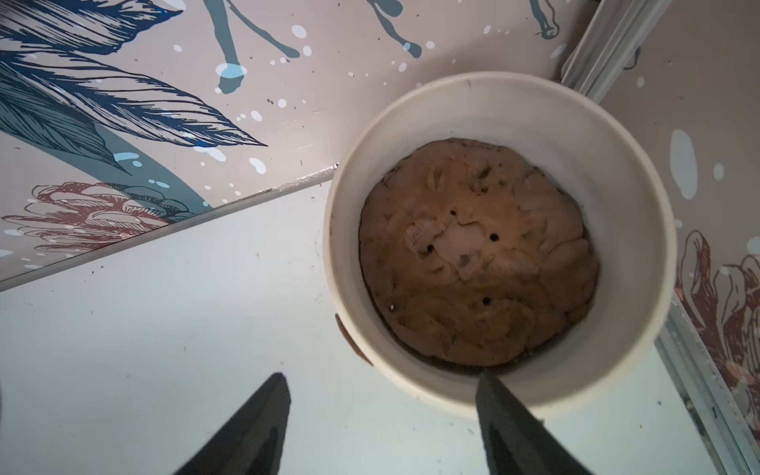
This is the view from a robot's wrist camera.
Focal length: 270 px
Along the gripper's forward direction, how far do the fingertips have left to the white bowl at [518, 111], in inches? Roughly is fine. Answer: about 6 inches
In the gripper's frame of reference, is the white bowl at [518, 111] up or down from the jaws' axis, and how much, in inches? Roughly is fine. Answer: 3 inches up
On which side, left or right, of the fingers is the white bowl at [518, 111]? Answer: right
